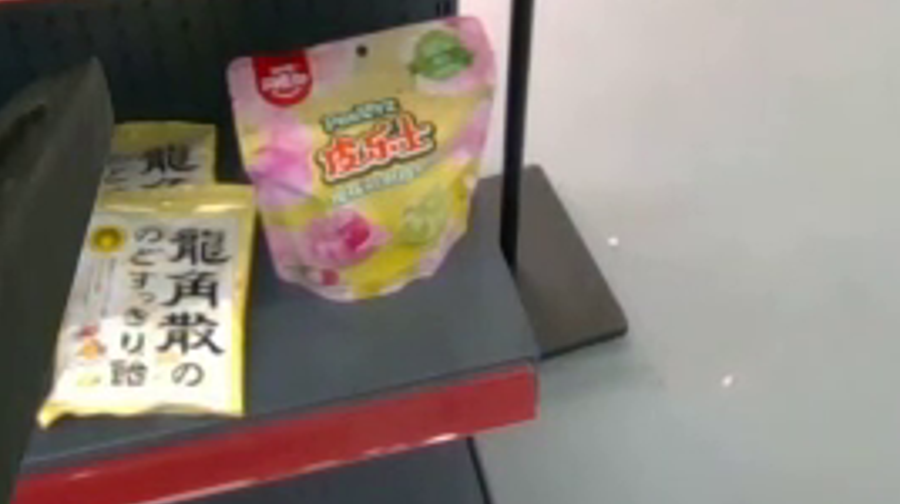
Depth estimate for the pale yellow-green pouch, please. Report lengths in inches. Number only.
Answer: 29.7
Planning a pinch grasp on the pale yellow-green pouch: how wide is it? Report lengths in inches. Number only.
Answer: 6.5
